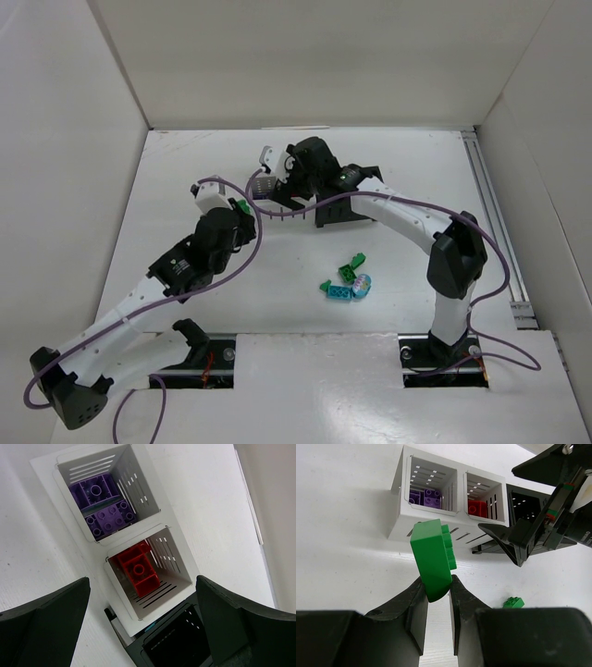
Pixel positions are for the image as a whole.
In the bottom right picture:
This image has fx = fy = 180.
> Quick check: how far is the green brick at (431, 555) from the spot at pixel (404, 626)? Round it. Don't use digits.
Five centimetres.
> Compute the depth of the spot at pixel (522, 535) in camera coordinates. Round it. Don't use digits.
Fifteen centimetres.
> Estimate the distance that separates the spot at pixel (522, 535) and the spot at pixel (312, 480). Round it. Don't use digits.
Thirty-six centimetres.
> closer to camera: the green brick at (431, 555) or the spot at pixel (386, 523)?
The green brick at (431, 555).
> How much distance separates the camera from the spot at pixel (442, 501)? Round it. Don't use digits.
Thirty-three centimetres.
